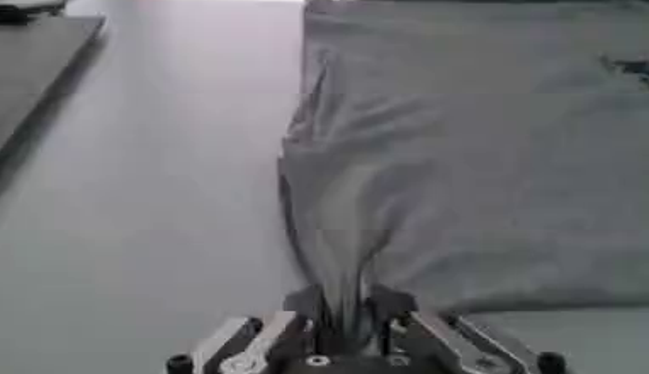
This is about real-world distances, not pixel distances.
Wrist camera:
| the spot at [225, 143] to the spot at [418, 155] straight line | 12cm |
| estimated depth of the spot at [418, 155] | 33cm |
| farther one between the spot at [225, 143] and the spot at [449, 26] | the spot at [449, 26] |
| the spot at [561, 252] z-depth | 26cm |
